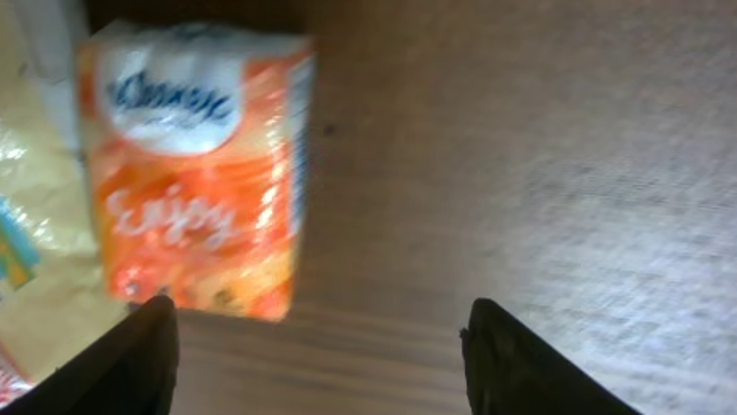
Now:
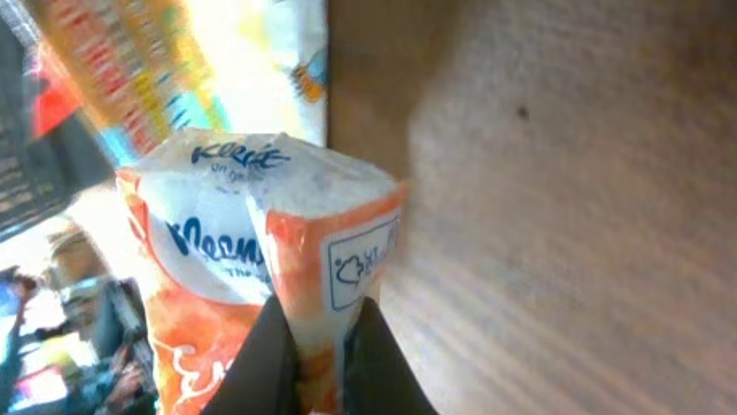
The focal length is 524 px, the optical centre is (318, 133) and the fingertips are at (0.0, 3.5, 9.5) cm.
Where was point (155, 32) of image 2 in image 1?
out of view
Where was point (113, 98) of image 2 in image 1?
out of view
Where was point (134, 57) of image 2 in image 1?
out of view
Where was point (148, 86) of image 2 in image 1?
out of view
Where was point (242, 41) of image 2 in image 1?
[21, 135]
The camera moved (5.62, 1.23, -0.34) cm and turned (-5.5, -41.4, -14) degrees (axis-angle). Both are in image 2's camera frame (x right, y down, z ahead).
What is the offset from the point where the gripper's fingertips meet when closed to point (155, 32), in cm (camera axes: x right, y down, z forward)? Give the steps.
Match in image 1: out of view, so can't triangulate
Depth by eye ≈ 14.3 cm
Right of the camera = (x - centre x) × depth / focal length = (155 - 318) × 14.3 / 524 = -4.4 cm
Down from the camera = (y - centre y) × depth / focal length = (32 - 133) × 14.3 / 524 = -2.8 cm
Offset = (right, down, depth) - fingertips = (-4.4, -2.8, 14.3) - (0.0, 3.5, 9.5) = (-4.4, -6.3, 4.8) cm
Between the fingers? no
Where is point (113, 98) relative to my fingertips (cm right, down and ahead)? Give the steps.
Match in image 1: out of view, so can't triangulate
Depth by eye ≈ 13.7 cm
Right of the camera = (x - centre x) × depth / focal length = (113 - 318) × 13.7 / 524 = -5.4 cm
Down from the camera = (y - centre y) × depth / focal length = (98 - 133) × 13.7 / 524 = -0.9 cm
Offset = (right, down, depth) - fingertips = (-5.4, -0.9, 13.7) - (0.0, 3.5, 9.5) = (-5.4, -4.4, 4.2) cm
Between the fingers? no
